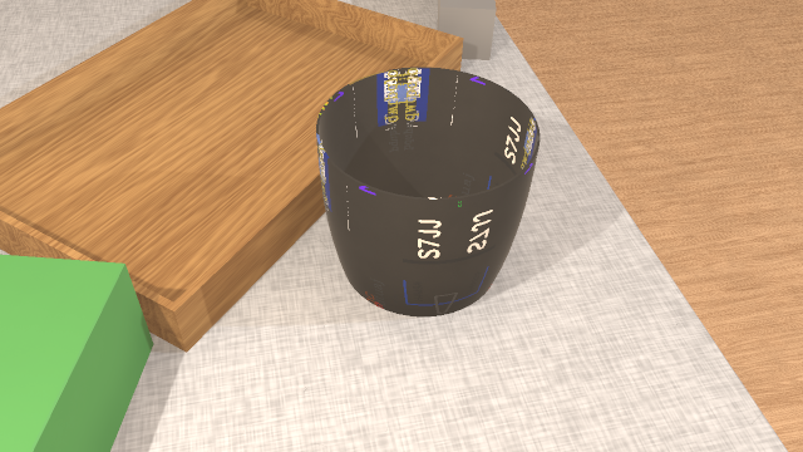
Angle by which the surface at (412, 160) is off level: 82 degrees
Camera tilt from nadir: 46 degrees
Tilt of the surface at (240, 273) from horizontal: 90 degrees
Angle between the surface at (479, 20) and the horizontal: 90 degrees
